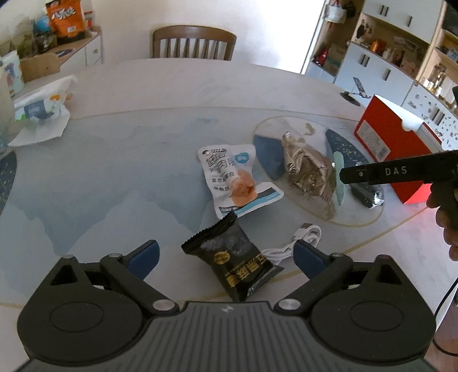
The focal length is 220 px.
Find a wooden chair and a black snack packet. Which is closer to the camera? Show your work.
Wooden chair: at (197, 44), depth ≈ 100.3 cm
Black snack packet: at (232, 262), depth ≈ 15.7 cm
Comparison: 15.7 < 100.3
Closer to the camera: black snack packet
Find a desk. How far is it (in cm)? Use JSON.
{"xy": [114, 160], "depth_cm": 24.0}
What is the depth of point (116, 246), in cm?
17.5
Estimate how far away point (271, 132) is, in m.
0.342
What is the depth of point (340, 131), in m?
0.410
